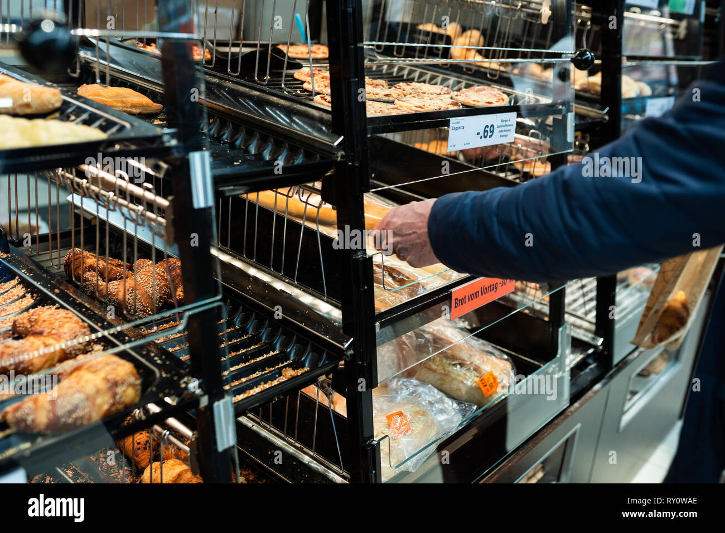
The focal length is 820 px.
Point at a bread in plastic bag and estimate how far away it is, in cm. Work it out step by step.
Location: (449, 362)
Opposite edges: (381, 346), (514, 378)
Span in pixels = sqrt((514 - 381)^2 + (378 - 346)^2) = 137 px
Physical span ≈ 29.2 cm
Depth = focal length * physical span / span in pixels = 820 * 29.2 / 137 = 174.8 cm
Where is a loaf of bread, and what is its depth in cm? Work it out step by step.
Location: (313, 207)
Opposite edges: (248, 197), (384, 215)
Span in pixels = sqrt((384 - 248)^2 + (215 - 197)^2) = 137 px
Physical span ≈ 26.4 cm
Depth = focal length * physical span / span in pixels = 820 * 26.4 / 137 = 158.0 cm
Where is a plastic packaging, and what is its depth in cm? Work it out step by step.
Location: (412, 422)
Opposite edges: (380, 458), (440, 392)
Span in pixels = sqrt((440 - 380)^2 + (458 - 392)^2) = 89 px
Physical span ≈ 17.9 cm
Depth = focal length * physical span / span in pixels = 820 * 17.9 / 89 = 164.9 cm
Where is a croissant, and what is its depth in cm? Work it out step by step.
Location: (94, 265)
Opposite edges: (63, 261), (132, 271)
Span in pixels = sqrt((132 - 63)^2 + (271 - 261)^2) = 70 px
Physical span ≈ 12.7 cm
Depth = focal length * physical span / span in pixels = 820 * 12.7 / 70 = 148.8 cm
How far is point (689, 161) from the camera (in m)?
1.103
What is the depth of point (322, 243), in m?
1.467
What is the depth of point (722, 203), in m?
1.093
